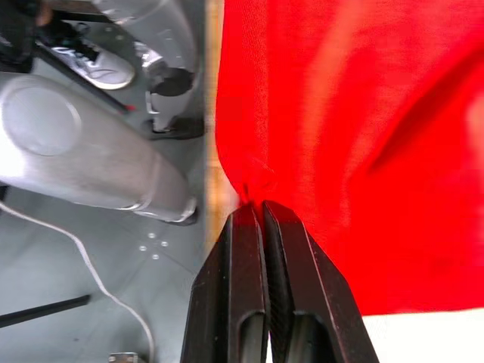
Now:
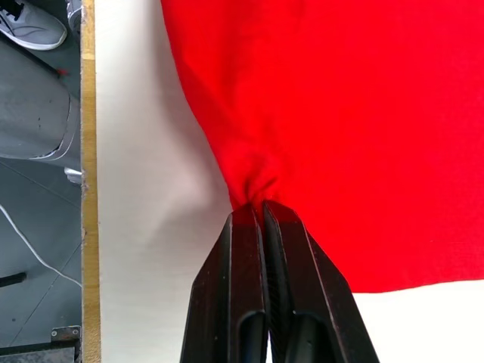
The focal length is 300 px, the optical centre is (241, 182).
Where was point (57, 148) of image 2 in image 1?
[139, 201]
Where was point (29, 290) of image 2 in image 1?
[90, 313]
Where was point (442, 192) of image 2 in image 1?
out of view
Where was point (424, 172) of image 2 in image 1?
out of view
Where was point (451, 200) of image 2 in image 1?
out of view
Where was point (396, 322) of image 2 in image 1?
out of view
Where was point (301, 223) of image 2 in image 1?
on the gripper
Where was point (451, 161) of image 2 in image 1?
out of view
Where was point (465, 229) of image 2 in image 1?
out of view
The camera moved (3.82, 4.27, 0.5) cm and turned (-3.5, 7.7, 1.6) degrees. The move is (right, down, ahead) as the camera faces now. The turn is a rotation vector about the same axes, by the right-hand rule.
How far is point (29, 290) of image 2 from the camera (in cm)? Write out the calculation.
In image 1: (90, 313)
Lens distortion: small
With the camera's turn undone = (90, 313) rotated by (3.5, -7.7, -1.6) degrees = (44, 306)
Parallax in y = 306 - 290 = 16 px
Pixels from centre = 306 - 182 = 124 px
Depth = (focal length * move down - pixels from centre * move ahead) / parallax = (300 * 4.27 - 124 * 0.5) / 16 = (1281 - 62) / 16 = 1219 / 16 = 76.2 cm
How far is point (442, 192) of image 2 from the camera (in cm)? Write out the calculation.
In image 1: out of view, so can't triangulate
Depth: about 12.7 cm
